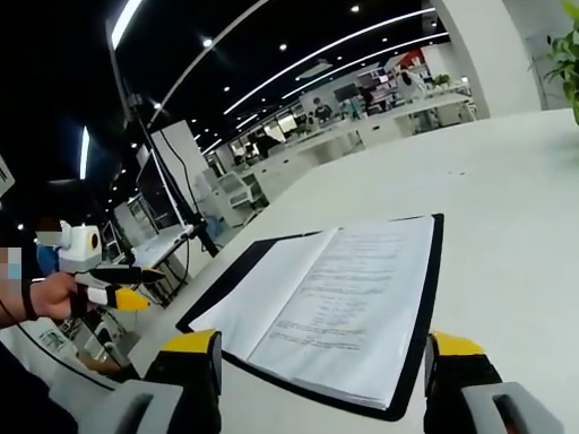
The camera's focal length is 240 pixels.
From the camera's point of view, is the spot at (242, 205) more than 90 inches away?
Yes
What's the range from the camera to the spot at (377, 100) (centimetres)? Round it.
379 centimetres
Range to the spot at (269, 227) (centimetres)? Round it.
71 centimetres
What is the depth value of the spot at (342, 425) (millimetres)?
142 millimetres
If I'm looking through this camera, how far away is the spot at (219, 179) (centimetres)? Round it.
358 centimetres
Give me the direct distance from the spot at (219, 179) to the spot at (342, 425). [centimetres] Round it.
370 centimetres
